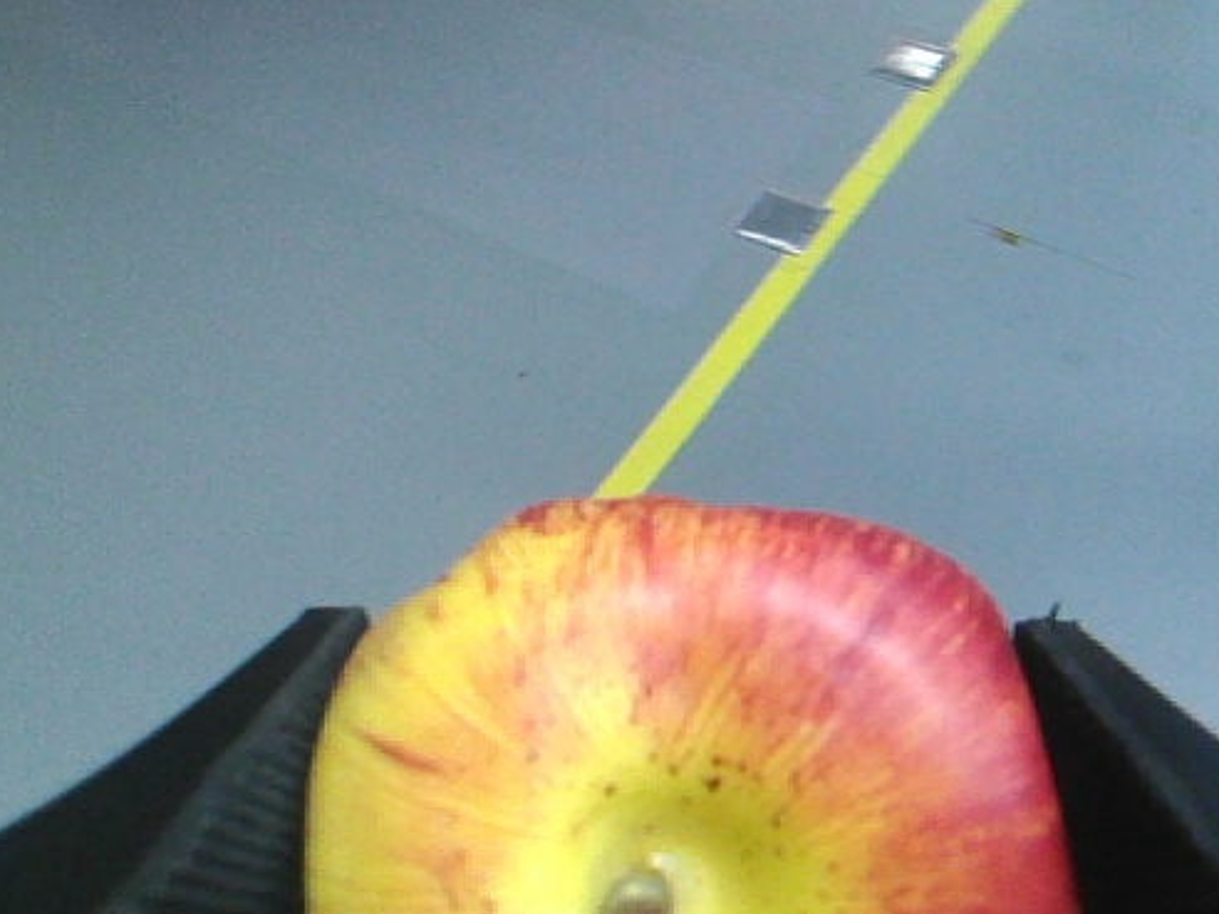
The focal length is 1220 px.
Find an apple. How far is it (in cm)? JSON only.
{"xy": [687, 764], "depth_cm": 9.8}
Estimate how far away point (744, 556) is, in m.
0.105
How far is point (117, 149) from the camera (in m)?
2.118
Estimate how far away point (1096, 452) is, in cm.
152.4
